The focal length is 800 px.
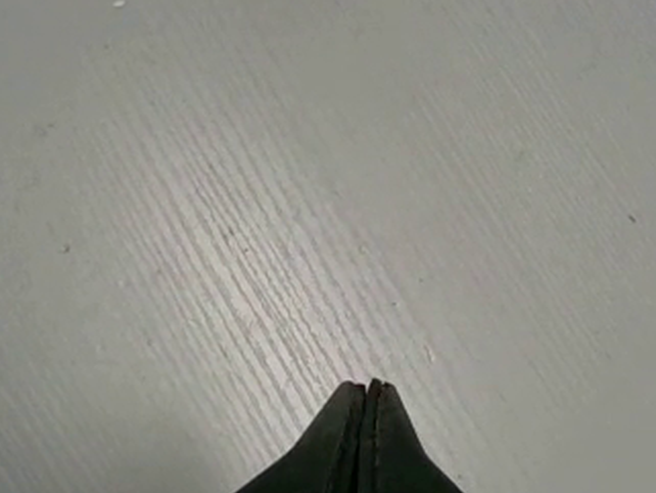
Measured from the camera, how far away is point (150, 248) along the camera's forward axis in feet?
0.910

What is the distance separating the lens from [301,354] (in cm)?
27.7

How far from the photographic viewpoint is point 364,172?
298 millimetres

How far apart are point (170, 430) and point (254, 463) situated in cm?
2.9

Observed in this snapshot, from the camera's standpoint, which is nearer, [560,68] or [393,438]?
[393,438]

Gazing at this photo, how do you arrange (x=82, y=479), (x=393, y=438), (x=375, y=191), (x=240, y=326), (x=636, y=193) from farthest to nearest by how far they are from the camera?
1. (x=636, y=193)
2. (x=375, y=191)
3. (x=240, y=326)
4. (x=82, y=479)
5. (x=393, y=438)

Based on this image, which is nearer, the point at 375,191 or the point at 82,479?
the point at 82,479

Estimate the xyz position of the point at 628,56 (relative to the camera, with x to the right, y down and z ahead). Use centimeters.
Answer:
(12.6, -8.0, 33.3)

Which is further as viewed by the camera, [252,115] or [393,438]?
[252,115]

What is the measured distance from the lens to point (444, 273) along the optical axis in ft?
0.965

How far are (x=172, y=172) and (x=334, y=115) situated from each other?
62mm

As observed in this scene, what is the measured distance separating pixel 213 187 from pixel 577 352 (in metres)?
0.147

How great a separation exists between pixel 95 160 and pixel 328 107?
0.084m

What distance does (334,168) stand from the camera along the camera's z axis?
296mm

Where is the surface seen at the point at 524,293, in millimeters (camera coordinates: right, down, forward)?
(74, 18, 298)

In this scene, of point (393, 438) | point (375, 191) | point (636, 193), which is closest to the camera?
point (393, 438)

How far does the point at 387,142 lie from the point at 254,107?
5.0 cm

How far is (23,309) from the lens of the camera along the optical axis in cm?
26.5

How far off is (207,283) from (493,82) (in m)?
0.137

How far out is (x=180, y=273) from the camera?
277mm

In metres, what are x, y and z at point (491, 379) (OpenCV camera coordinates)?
(0.060, 0.049, 0.287)

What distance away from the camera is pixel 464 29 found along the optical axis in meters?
0.321

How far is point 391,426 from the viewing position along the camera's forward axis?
117 mm
